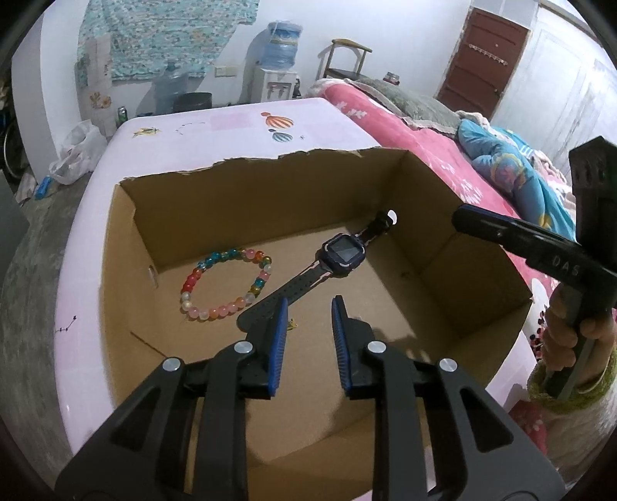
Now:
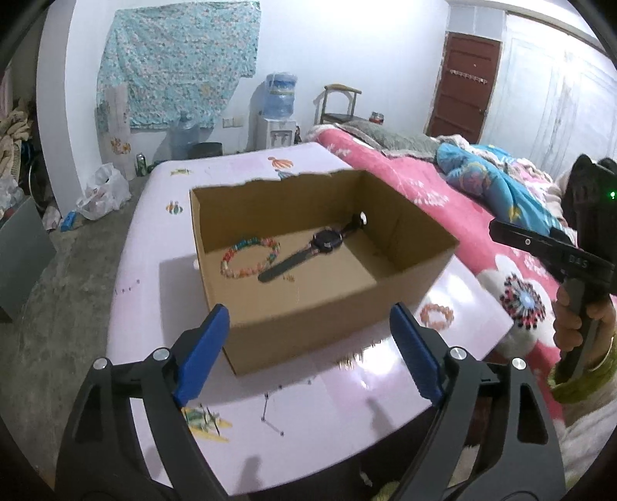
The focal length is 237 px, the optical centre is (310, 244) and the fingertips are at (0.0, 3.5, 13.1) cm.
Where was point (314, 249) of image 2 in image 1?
[325, 271]
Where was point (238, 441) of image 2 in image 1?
out of view
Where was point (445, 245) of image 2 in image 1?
[518, 298]
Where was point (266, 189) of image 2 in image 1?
[251, 173]
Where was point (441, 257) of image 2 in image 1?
[515, 319]
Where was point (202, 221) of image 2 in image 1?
[144, 226]
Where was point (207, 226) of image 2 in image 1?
[155, 232]
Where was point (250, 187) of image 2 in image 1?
[223, 171]
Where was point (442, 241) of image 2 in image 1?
[515, 289]
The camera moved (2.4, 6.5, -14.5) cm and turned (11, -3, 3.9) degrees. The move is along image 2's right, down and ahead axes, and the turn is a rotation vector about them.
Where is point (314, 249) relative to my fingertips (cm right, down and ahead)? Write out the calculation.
Same point in image 1: (325, 271)
Lens distortion: small
Without the rotation = (325, 271) rotated by (-11, 3, -3.9) degrees = (342, 317)
Disparity in y = 317 − 249 = 68 px
Pixels from centre = 317 − 244 = 73 px
Depth = (focal length × move down − pixels from centre × move ahead) ÷ disparity = (237 × 6.5 − 73 × (-14.5)) ÷ 68 = (1540.5 − (-1058.5)) ÷ 68 = 2599 ÷ 68 = 38.2 cm
Right of the camera = (x − centre x) × depth ÷ focal length = (314 − 310) × 38.2 ÷ 237 = 0.6 cm
Down from the camera = (y − centre y) × depth ÷ focal length = (249 − 244) × 38.2 ÷ 237 = 0.8 cm
From the fingertips = (right, down, depth) − fingertips = (0.6, 0.8, 38.2) − (0.0, 3.5, 13.1) = (0.6, -2.7, 25.1) cm
Between the fingers? no
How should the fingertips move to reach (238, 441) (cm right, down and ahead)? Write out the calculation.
Same point in image 1: out of view, so can't triangulate
Depth ≈ 16.5 cm
Right of the camera ≈ -7.1 cm
Down from the camera ≈ 19.4 cm
From the fingertips = (right, down, depth) − fingertips = (-7.1, 19.4, 16.5) − (0.0, 3.5, 13.1) = (-7.1, 15.9, 3.4) cm
Between the fingers? no
